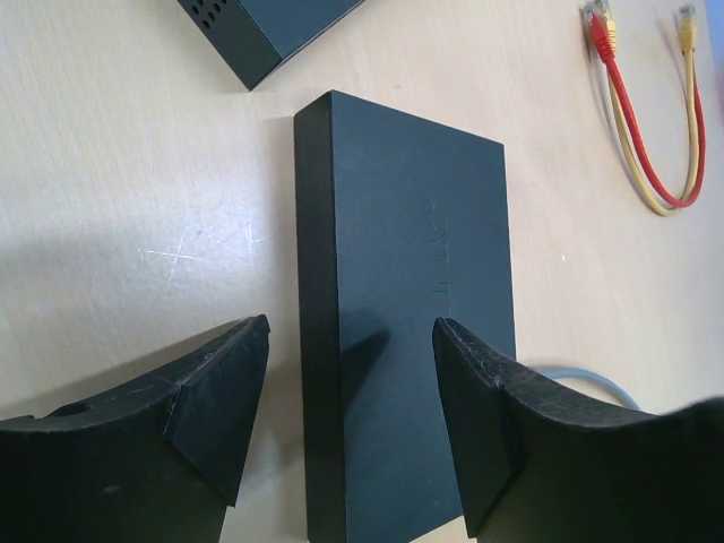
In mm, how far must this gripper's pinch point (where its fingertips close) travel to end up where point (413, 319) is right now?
29

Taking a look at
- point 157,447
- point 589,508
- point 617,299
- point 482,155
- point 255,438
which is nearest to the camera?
point 589,508

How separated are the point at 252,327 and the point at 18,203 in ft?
0.23

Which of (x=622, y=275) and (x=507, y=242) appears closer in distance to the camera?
(x=507, y=242)

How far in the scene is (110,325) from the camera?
125 millimetres

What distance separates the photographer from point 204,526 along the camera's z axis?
0.10m

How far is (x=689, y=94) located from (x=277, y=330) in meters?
0.54

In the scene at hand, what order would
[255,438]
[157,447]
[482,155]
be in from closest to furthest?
[157,447], [255,438], [482,155]

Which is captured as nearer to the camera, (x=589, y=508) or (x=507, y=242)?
(x=589, y=508)

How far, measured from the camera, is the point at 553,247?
0.914 feet

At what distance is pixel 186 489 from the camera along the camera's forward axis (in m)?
0.09

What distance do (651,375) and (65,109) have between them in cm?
42.2

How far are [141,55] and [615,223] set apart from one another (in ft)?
1.09

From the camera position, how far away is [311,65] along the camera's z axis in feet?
0.57

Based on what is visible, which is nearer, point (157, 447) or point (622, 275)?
point (157, 447)

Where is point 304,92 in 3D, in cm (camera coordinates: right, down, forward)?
(-2.3, -7.2, 17.1)

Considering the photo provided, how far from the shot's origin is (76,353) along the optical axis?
0.12 m

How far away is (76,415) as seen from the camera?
71 millimetres

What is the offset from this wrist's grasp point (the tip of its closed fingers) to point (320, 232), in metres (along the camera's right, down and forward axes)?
(-0.009, -0.032, 0.001)

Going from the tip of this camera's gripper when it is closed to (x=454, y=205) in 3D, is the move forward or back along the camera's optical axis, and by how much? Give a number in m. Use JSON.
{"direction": "forward", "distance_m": 0.035}

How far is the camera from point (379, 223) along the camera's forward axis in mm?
158

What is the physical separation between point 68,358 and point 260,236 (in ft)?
0.22

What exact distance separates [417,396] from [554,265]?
159mm

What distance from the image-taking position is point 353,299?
0.15 meters

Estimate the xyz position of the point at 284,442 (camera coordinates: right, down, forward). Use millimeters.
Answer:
(-29, 58, 156)

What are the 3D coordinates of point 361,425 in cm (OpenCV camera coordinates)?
(-0.1, 4.9, 14.7)

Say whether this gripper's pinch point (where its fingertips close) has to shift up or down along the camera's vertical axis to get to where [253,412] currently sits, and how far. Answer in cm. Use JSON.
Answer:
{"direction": "down", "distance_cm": 2.7}
